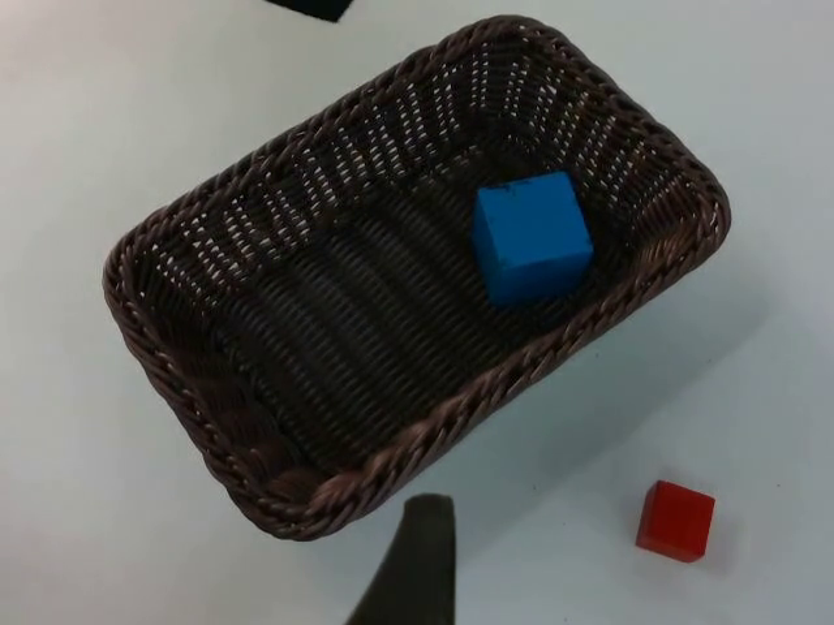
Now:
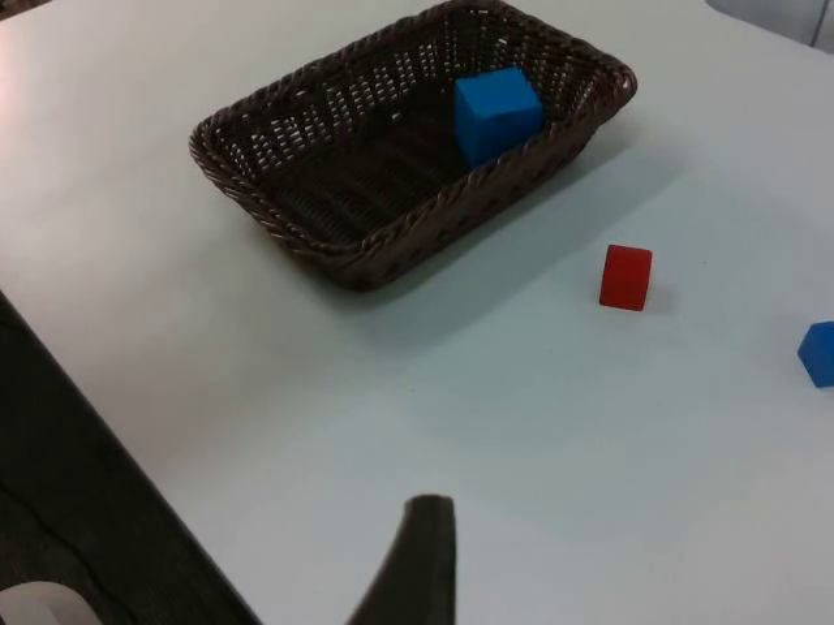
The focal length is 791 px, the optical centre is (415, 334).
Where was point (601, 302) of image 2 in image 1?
[639, 543]
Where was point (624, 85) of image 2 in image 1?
[713, 223]
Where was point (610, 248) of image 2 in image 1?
[660, 484]
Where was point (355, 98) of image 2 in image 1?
[340, 171]
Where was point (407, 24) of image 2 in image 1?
[419, 65]
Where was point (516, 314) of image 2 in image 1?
[528, 549]
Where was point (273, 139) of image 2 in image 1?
[225, 241]
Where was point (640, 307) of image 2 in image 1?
[691, 560]
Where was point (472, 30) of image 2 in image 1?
[509, 64]
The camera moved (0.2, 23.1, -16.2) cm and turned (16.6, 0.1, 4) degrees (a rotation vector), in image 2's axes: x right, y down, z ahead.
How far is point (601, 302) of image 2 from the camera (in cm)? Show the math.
In image 1: (639, 543)
Lens distortion: small
With the camera's turn undone = (639, 543) rotated by (-16.6, -0.1, -4) degrees = (691, 797)
Parallax in y = 797 - 302 = 495 px
Pixels from centre = 797 - 334 = 463 px
Depth = (focal length · move down - pixels from centre · move ahead) / parallax = (791 · 23.1 - 463 · (-16.2)) / 495 = (18272.1 - (-7500.6)) / 495 = 25772.7 / 495 = 52.1 cm
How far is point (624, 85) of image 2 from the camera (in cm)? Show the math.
In image 1: (713, 223)
Lens distortion: small
With the camera's turn undone = (713, 223) rotated by (-16.6, -0.1, -4) degrees = (710, 433)
Parallax in y = 433 - 85 = 348 px
Pixels from centre = 433 - 334 = 99 px
Depth = (focal length · move down - pixels from centre · move ahead) / parallax = (791 · 23.1 - 99 · (-16.2)) / 348 = (18272.1 - (-1603.8)) / 348 = 19875.9 / 348 = 57.1 cm
